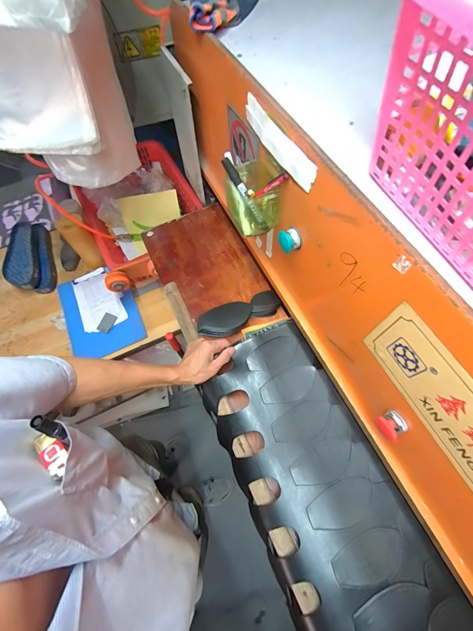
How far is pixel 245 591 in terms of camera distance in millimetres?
1149

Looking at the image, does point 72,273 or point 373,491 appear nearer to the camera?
point 373,491

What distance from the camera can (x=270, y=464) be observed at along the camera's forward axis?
0.505 metres

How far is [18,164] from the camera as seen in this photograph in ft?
7.043

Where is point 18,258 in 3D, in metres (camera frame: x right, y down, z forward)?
(-0.750, -0.195, 0.959)

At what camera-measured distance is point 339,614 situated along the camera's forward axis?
0.421 m

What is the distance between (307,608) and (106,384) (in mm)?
471

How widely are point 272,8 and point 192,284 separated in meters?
0.576

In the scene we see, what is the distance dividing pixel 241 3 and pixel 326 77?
0.213 metres

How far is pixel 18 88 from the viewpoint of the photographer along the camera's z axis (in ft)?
1.380

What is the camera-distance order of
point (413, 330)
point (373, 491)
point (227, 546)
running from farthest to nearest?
point (227, 546), point (373, 491), point (413, 330)

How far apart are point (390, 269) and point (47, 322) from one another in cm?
101.3

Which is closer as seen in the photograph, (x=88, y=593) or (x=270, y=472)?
(x=88, y=593)

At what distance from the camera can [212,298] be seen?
708 millimetres

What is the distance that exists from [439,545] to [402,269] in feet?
1.432

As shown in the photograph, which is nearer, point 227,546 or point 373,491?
point 373,491

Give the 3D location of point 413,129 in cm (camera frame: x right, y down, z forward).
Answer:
(15.7, -16.5, 24.7)

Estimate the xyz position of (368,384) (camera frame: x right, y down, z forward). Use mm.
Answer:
(275, 145, 583)

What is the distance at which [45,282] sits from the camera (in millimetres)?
968

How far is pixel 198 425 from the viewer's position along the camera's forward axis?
4.712 feet

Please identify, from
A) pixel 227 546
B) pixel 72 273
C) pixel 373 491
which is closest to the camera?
pixel 373 491

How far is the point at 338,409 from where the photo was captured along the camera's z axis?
0.541 m

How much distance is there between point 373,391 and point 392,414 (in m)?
0.161
